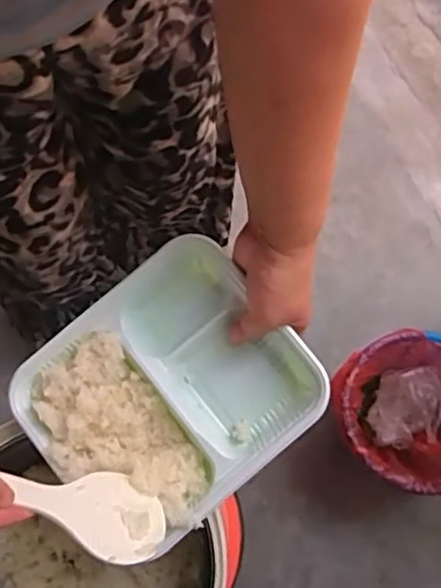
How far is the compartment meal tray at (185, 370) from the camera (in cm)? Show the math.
Endpoints: (39, 451), (243, 276)
True size ≈ 22.0 cm
Size in pixels = √((243 − 39)² + (451 − 276)²) = 269 px
Focal length ≈ 620 px
Depth = focal length × true size ÷ size in pixels = 620 × 22.0 ÷ 269 = 50.7 cm
